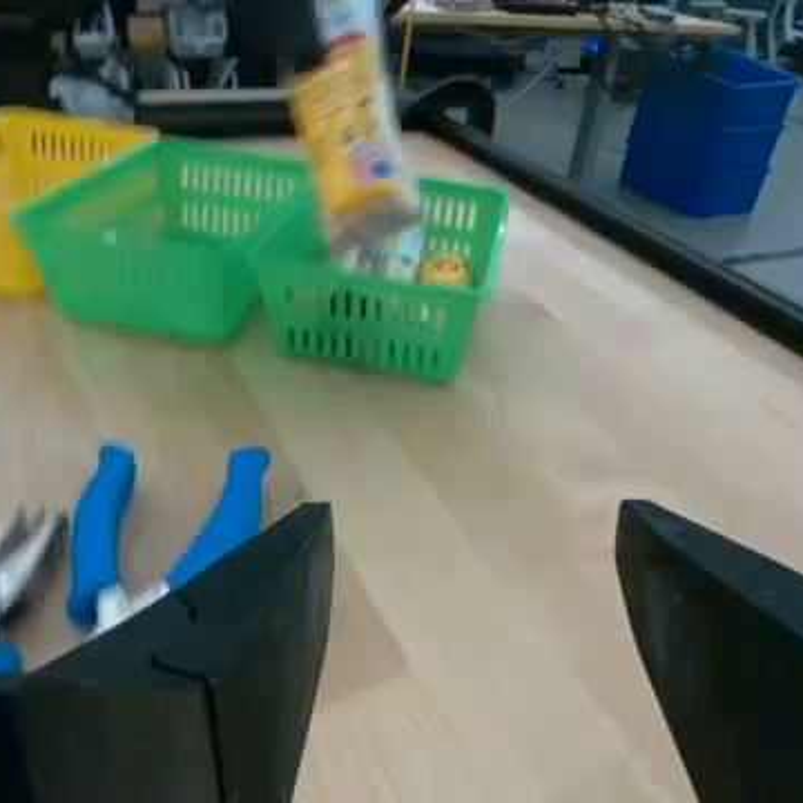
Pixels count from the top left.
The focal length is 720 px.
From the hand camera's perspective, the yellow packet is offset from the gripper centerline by 6 cm up.
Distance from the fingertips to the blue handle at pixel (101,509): 18 cm.
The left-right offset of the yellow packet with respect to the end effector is 3 cm left.
